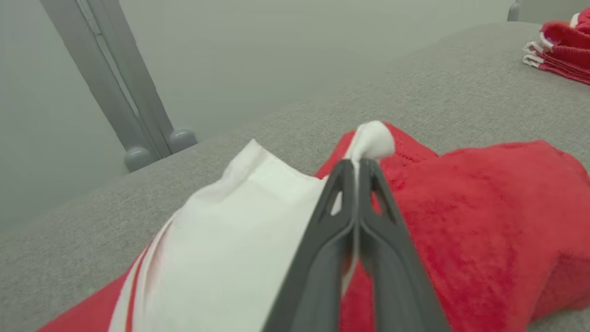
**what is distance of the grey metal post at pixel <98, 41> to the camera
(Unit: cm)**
48.3 cm

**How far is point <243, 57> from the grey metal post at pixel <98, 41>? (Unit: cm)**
20.4 cm

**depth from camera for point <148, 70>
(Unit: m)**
0.531 m

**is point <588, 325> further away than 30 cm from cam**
no

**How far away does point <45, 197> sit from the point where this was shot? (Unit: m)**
0.541 m

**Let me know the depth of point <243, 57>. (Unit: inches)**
23.2 in

